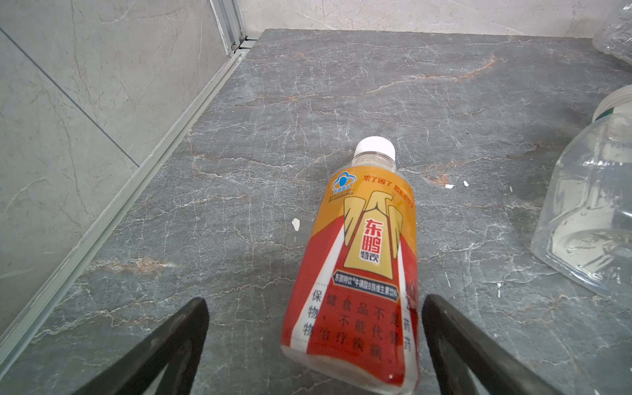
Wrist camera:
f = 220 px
the orange-tinted bottle at (350, 324) distance (gripper tips)	1.7 centimetres
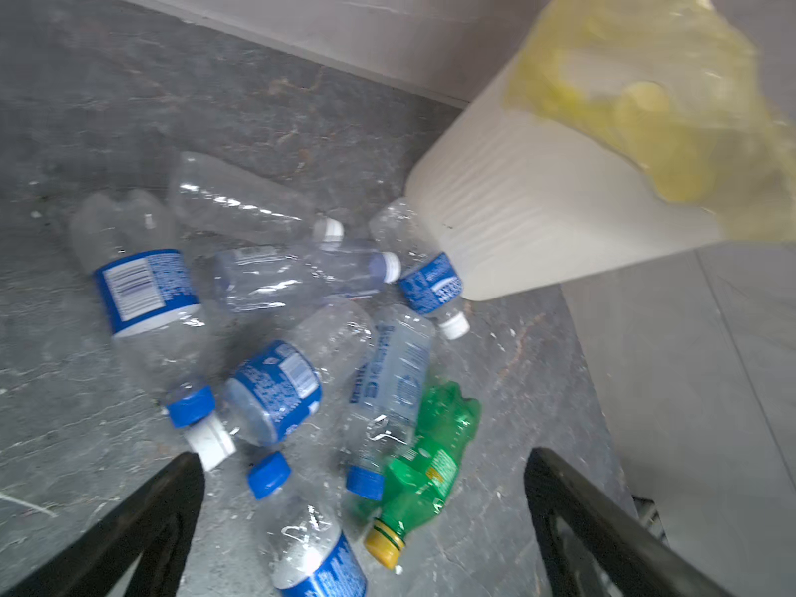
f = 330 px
the yellow cap at (384, 544) distance (gripper tips)	22.9 centimetres
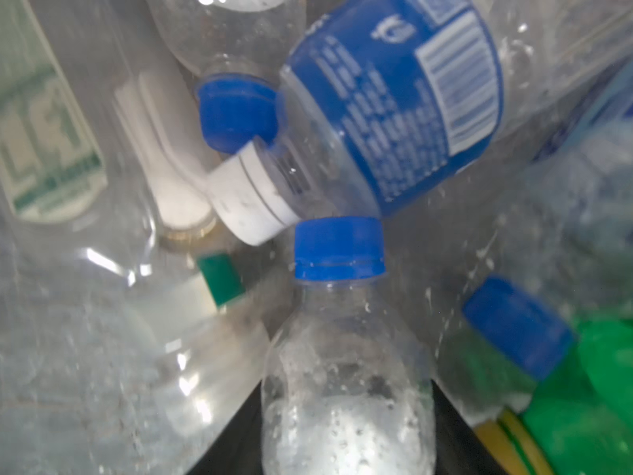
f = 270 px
the green label at (42, 149) distance (gripper tips)	11.7 centimetres
